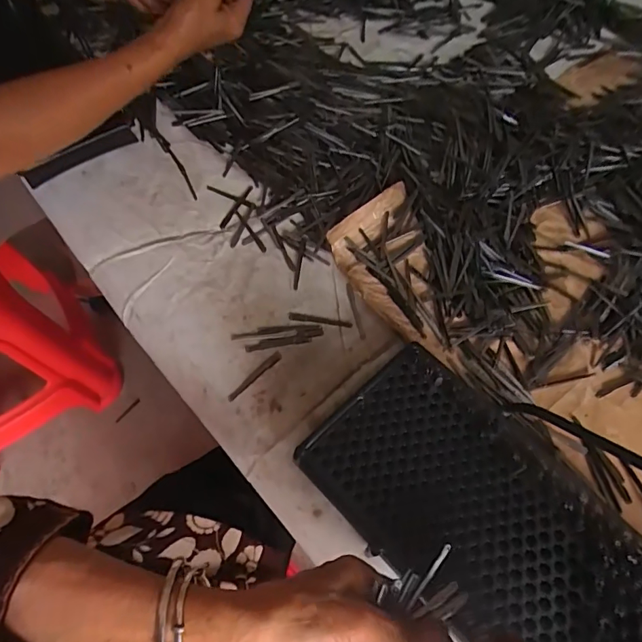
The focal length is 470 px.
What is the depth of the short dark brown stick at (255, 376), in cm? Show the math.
Endpoints: (228, 398), (280, 353)
Actual span ≈ 6.9 cm
Apparent span = √((280 − 228)² + (398 − 353)²) = 69 px
Depth = focal length × actual span / apparent span = 470 × 6.9 / 69 = 47.0 cm
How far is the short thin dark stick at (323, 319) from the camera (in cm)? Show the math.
Endpoints: (288, 315), (352, 324)
Actual span ≈ 6.9 cm
Apparent span = √((352 − 288)² + (324 − 315)²) = 65 px
Depth = focal length × actual span / apparent span = 470 × 6.9 / 65 = 49.9 cm
